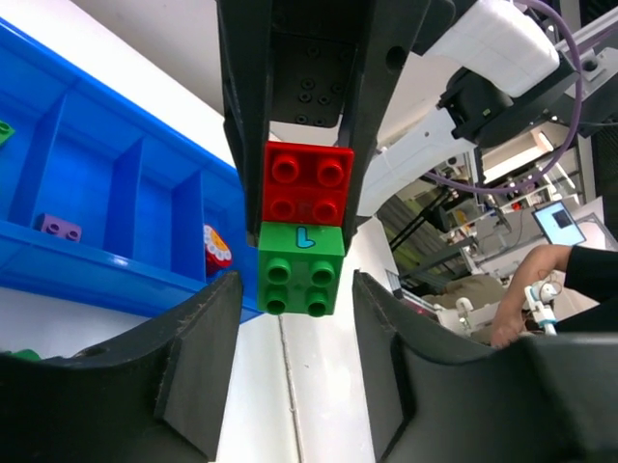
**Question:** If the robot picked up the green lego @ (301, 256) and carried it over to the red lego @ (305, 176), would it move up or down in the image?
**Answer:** Up

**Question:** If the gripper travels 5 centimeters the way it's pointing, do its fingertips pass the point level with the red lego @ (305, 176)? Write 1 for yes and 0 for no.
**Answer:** 1

